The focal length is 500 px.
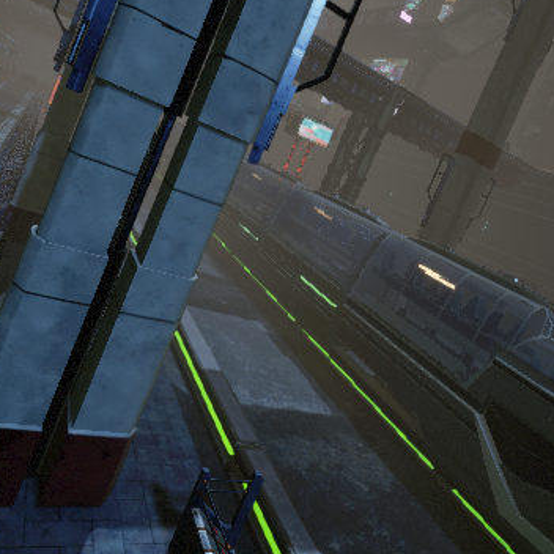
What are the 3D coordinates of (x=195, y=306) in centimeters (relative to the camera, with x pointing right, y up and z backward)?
(-320, -105, -2103)

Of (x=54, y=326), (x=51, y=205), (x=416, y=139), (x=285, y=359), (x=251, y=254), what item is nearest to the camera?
(x=51, y=205)

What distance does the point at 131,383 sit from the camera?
290 inches

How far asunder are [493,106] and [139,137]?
64.1 ft

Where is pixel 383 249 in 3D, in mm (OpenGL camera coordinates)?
(4053, 1109, -18728)

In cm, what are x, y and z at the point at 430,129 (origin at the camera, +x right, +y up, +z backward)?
(942, 904, -2924)

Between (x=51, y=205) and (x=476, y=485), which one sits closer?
(x=51, y=205)

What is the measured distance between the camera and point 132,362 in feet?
23.8

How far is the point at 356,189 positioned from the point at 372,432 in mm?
15922

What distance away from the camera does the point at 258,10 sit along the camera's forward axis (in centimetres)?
607

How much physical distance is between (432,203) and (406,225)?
21228mm

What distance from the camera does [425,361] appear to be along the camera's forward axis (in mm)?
14618

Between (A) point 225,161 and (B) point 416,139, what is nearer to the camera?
(A) point 225,161

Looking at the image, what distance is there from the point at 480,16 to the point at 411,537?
46.7 m

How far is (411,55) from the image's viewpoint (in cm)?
5383

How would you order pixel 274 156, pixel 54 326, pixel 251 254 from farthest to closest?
pixel 274 156 → pixel 251 254 → pixel 54 326

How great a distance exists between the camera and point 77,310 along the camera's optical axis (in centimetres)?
670

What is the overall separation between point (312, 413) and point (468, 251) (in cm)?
2515

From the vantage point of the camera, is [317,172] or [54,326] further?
[317,172]

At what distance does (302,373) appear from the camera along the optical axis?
1880cm

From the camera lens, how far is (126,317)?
6977mm

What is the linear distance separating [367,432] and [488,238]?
2389 cm

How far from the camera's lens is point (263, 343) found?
20.1 metres
